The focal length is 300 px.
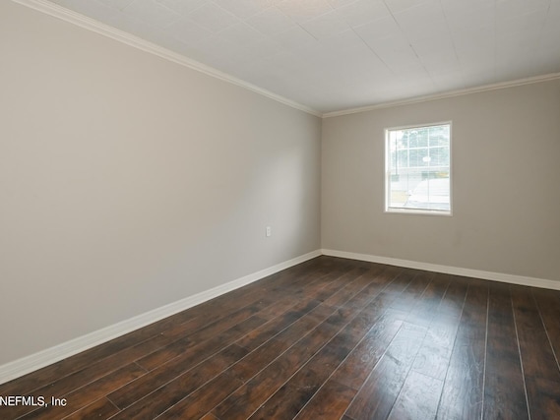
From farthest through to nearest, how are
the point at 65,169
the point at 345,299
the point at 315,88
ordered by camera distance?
the point at 315,88
the point at 345,299
the point at 65,169

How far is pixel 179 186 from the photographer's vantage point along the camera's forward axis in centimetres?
285

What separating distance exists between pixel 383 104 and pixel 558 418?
155 inches

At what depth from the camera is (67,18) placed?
2.06 metres

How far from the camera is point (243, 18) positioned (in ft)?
7.22

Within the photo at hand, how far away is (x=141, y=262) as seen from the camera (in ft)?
8.37

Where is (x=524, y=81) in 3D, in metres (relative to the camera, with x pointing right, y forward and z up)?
(2.81, 3.51, 1.49)

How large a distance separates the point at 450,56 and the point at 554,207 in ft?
7.01

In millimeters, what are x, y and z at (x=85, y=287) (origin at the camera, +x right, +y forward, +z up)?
(-1440, 2201, -574)

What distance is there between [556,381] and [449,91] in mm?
3358

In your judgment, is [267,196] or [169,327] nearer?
[169,327]

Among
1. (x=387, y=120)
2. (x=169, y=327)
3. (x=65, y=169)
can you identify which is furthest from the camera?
(x=387, y=120)

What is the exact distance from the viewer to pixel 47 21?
198 cm

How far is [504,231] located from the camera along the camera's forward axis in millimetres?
3732

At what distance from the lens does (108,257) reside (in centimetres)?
234

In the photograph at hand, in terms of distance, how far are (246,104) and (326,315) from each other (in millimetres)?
2505

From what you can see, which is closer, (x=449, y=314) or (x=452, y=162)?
(x=449, y=314)

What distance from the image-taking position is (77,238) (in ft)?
7.07

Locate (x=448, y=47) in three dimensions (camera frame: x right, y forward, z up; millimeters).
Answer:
(1486, 2685, 1436)

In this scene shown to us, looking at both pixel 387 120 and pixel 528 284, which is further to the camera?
pixel 387 120

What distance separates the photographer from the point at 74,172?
213 cm

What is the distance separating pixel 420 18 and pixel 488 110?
219cm

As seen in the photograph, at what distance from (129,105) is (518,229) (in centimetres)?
439
